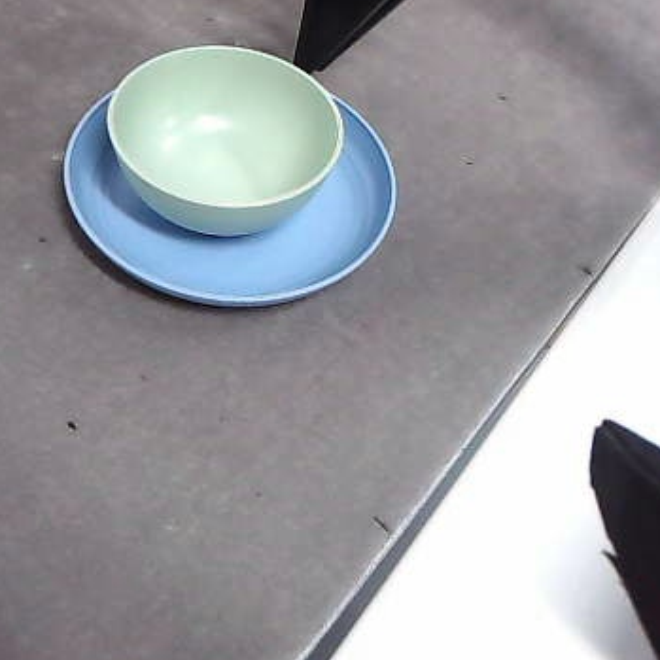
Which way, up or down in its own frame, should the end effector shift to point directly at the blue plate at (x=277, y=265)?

down

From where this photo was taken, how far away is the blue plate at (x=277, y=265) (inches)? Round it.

20 inches

